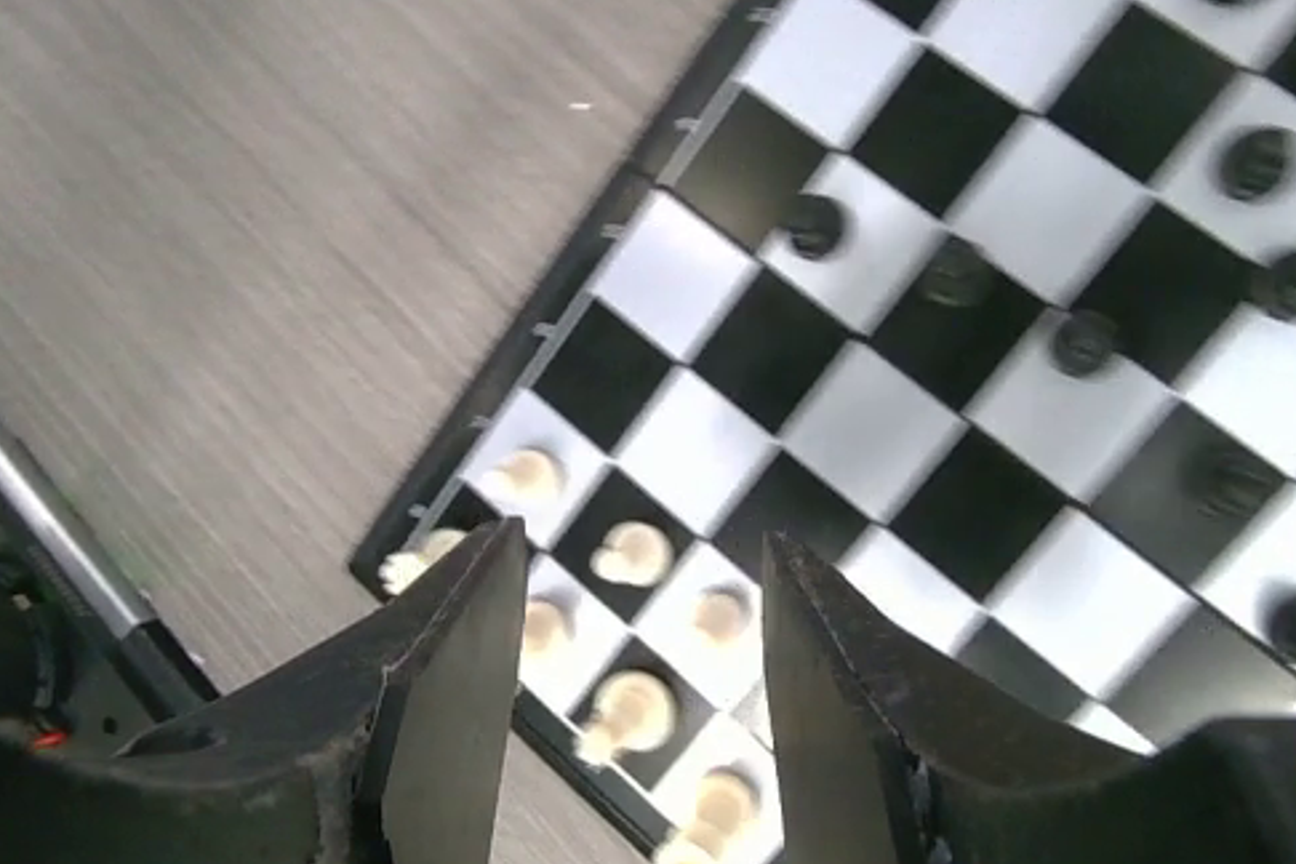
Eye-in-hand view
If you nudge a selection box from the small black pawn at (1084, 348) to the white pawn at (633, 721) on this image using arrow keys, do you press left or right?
left
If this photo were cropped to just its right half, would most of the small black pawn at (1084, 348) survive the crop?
yes
